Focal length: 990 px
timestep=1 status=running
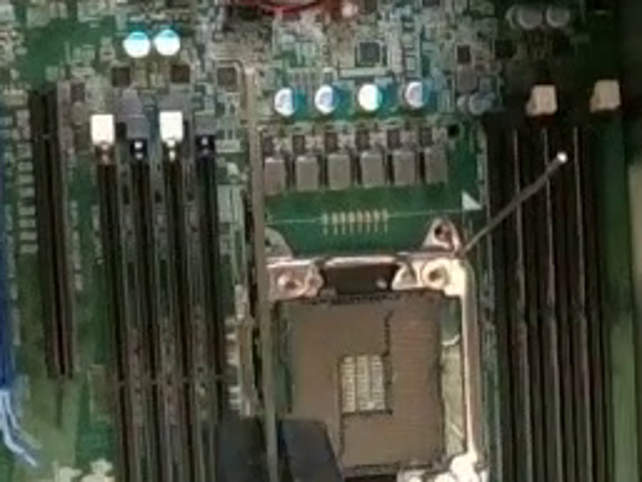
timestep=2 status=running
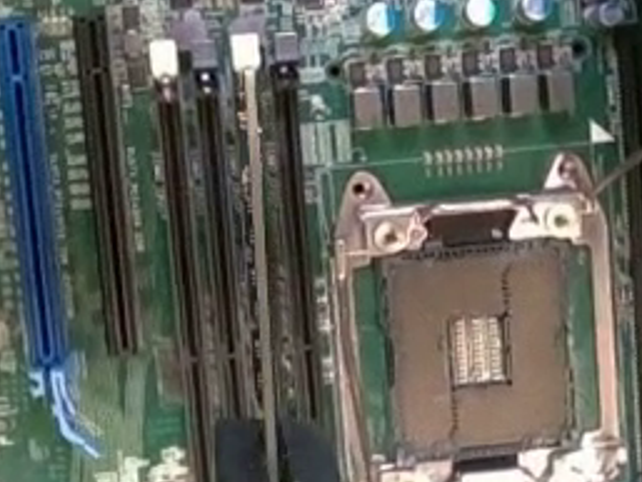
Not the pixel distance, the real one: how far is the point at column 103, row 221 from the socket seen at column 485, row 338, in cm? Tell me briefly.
Roughly 11.0 cm.
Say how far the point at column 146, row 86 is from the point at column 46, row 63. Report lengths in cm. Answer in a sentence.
It comes to 2.7 cm.
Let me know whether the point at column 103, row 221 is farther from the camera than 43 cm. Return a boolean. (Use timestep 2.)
false
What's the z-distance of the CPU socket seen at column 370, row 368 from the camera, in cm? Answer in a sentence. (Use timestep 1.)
It's roughly 32.8 cm from the lens.
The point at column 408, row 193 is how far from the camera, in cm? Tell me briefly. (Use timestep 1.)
Somewhere near 32.6 cm.
